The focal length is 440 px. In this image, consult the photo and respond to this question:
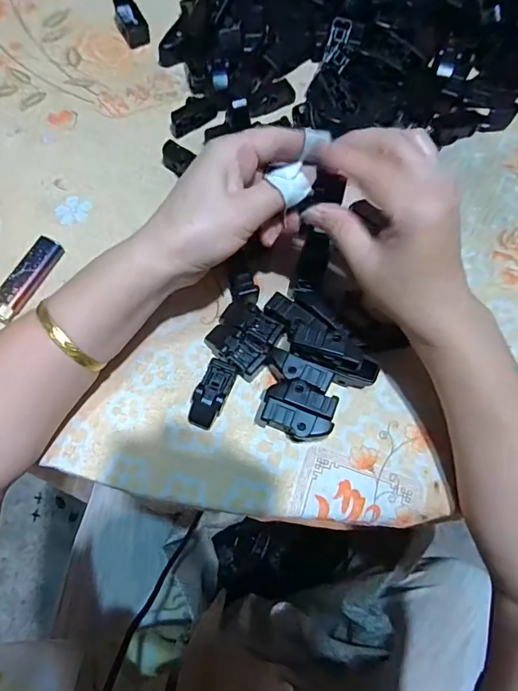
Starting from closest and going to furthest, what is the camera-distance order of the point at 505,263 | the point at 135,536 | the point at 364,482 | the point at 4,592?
the point at 364,482 < the point at 505,263 < the point at 135,536 < the point at 4,592

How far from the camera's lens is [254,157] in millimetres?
276

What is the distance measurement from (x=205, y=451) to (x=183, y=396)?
0.04 metres

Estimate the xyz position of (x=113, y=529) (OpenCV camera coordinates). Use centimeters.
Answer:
(-18.3, 23.3, 51.2)

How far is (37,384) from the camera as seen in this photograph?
0.849ft

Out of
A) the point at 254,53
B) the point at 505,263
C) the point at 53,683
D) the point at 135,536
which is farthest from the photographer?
the point at 135,536

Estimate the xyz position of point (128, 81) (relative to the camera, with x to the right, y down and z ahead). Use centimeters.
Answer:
(-13.2, -25.5, 45.4)

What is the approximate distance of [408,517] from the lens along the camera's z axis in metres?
0.31

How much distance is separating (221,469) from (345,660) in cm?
30.3

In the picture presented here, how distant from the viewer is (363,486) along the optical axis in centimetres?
30.7

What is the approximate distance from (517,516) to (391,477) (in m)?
0.07

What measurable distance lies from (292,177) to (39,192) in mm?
249

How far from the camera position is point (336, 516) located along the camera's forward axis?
0.30 m

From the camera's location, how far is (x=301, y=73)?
1.540 ft

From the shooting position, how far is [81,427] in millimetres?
304

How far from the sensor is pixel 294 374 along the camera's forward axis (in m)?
0.32

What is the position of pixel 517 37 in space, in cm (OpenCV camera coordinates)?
(23.5, -28.0, 47.4)

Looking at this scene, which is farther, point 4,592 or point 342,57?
point 4,592

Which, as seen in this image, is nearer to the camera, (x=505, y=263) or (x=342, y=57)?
(x=505, y=263)

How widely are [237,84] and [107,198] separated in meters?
0.16

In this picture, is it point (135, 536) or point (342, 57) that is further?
point (135, 536)

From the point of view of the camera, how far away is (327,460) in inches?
12.28

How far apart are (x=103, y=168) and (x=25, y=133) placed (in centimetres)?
8.9
